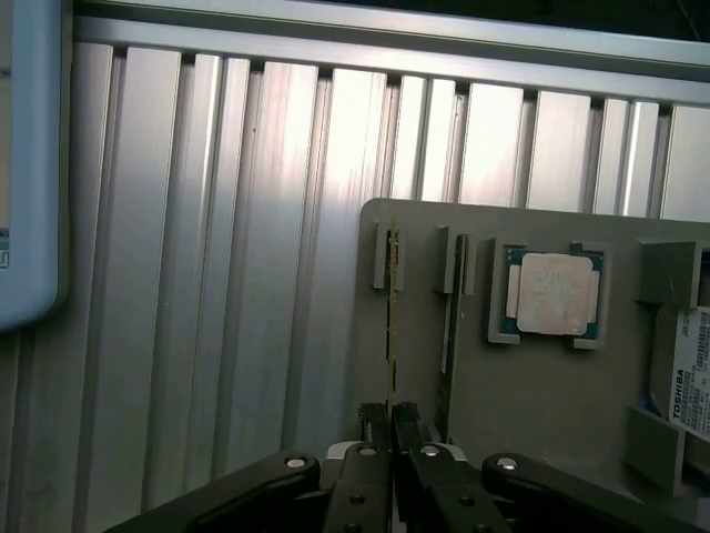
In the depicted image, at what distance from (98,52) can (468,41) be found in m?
0.214

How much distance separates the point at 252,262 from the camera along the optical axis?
25.2cm

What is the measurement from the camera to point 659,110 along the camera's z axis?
255 millimetres

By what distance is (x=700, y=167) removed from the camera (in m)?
0.253

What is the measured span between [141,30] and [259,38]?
68 mm

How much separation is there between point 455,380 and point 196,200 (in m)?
0.180

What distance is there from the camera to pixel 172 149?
0.829 feet

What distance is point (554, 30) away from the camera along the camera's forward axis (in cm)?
25.0

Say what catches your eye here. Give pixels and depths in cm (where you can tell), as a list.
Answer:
- hard drive (690,383): 21.2 cm
- dark expansion card (449,310): 23.8 cm
- ram (387,310)
- square silver CPU (551,294): 23.3 cm

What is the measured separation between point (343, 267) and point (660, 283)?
172 millimetres

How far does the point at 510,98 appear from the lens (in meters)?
0.252

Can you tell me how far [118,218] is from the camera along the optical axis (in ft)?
0.825

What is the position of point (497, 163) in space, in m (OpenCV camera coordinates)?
(0.083, -0.063, 0.253)

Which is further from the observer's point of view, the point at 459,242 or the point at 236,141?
the point at 236,141

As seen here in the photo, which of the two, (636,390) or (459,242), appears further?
(636,390)

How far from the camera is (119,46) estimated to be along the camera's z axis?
0.251 m

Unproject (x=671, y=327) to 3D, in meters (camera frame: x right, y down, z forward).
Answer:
(0.168, 0.029, 0.228)
